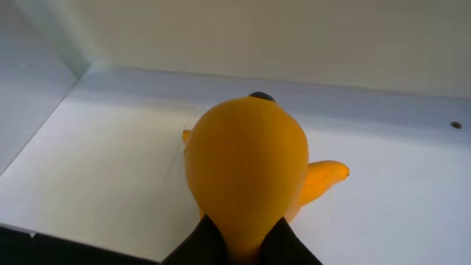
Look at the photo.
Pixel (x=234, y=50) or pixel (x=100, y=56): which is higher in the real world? Pixel (x=234, y=50)
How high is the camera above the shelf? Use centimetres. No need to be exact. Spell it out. Nineteen centimetres
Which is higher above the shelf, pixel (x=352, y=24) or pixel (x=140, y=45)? Pixel (x=352, y=24)
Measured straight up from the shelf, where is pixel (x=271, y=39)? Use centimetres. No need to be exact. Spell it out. Five centimetres
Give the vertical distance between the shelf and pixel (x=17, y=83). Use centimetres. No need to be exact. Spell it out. Five centimetres
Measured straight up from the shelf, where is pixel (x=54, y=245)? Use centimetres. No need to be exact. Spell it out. Zero centimetres
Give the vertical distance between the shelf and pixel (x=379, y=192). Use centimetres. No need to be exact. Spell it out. Zero centimetres
